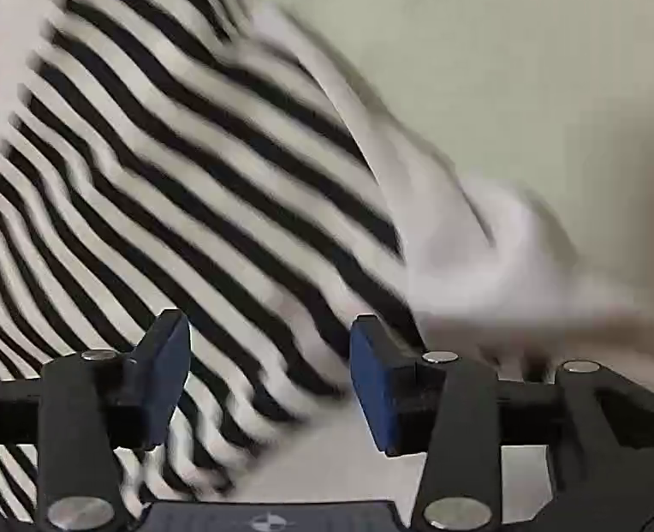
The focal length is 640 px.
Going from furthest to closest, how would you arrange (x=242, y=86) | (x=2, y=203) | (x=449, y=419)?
(x=2, y=203)
(x=242, y=86)
(x=449, y=419)

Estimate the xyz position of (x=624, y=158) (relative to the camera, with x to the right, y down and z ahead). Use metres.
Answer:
(0.099, -0.033, 0.192)

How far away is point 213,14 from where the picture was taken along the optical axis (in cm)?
23.2

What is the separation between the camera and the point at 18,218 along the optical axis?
27.2cm

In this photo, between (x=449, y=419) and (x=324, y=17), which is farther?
(x=324, y=17)

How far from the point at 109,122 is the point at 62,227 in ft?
0.17

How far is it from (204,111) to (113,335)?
3.75 inches

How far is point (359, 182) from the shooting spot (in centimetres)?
21.1

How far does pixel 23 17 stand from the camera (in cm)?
28.4

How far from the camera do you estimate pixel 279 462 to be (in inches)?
8.46

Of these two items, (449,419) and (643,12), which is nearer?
(449,419)

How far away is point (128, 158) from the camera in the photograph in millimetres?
245

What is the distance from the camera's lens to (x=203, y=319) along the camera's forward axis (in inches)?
8.96

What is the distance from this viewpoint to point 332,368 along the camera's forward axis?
0.21 meters

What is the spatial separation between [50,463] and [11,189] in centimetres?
24.7

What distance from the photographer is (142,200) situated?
242 mm

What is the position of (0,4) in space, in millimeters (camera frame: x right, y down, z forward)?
(-182, -142, 298)

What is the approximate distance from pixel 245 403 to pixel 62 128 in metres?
0.15

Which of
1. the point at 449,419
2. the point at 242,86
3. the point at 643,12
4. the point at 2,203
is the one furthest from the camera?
the point at 2,203

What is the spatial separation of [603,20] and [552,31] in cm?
1.9

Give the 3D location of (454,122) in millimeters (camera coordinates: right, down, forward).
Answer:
(45, -49, 215)

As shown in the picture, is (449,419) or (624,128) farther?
(624,128)

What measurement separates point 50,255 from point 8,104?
0.08m
